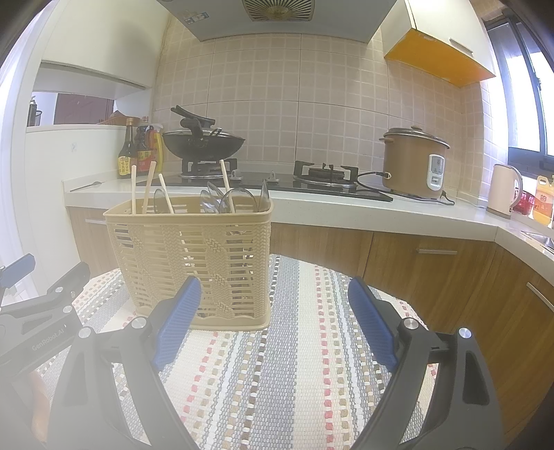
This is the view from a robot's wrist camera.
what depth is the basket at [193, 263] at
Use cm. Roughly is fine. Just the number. 20
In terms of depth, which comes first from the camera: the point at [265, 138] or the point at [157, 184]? point at [157, 184]
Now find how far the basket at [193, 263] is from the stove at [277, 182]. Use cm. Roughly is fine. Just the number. 39
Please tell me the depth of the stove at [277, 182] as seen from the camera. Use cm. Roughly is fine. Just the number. 55
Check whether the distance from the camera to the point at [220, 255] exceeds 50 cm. no
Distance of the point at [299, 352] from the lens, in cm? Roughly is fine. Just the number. 20
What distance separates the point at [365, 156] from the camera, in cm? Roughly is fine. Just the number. 93
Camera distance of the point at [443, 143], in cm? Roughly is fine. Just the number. 53
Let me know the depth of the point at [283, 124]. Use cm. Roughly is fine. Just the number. 92
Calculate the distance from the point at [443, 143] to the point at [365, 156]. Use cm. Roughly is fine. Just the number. 42
